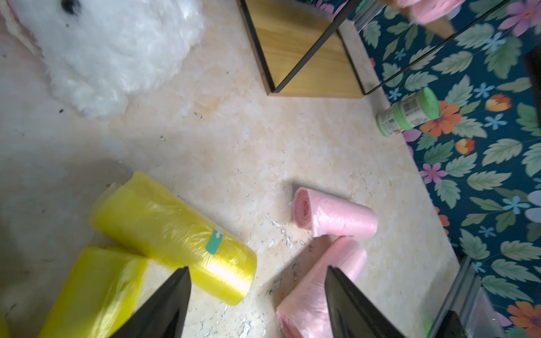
What's the approach-axis offset to the pink roll near column 324, row 214 from the fingertips in cm?
13.1 cm.
how much to nudge the hand left or right for the pink roll near column 324, row 214
[cm]
Right: 8.1 cm.
How far ahead, along the approach direction, is the teal sticker near column 215, row 241 from the gripper fingers in cm?
6.2 cm.
which way to nudge the arm for the teal sticker near column 215, row 241, left or right
Left.
